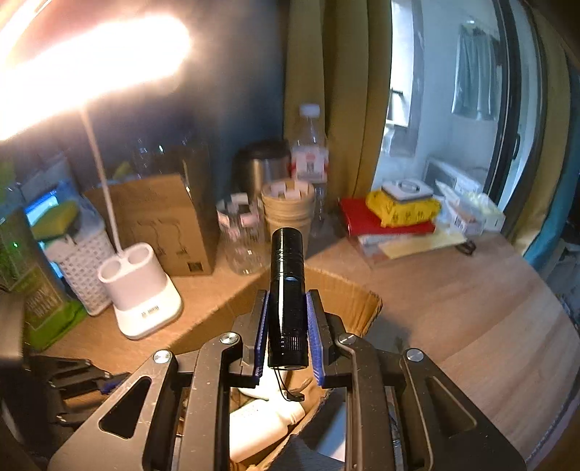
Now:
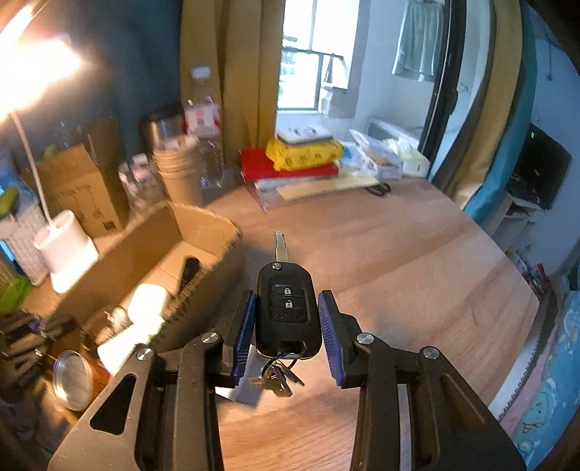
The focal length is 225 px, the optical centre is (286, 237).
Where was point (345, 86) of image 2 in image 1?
[406, 124]
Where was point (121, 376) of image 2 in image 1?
on the gripper
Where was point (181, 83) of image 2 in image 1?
[285, 120]
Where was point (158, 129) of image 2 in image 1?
[261, 168]
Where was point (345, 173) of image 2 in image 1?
[438, 231]
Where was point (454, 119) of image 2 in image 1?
[515, 163]
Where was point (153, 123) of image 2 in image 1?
[256, 161]
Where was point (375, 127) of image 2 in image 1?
[434, 167]
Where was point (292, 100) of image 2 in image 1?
hidden
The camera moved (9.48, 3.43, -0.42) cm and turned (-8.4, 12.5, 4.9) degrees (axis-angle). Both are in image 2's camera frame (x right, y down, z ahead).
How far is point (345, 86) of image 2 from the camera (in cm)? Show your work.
In image 1: (406, 124)
Lens distortion: too large to triangulate
Estimated depth ≈ 175.5 cm
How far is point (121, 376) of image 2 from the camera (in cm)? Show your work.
In image 1: it moves with the camera, so can't triangulate
Estimated depth ≈ 4.8 cm
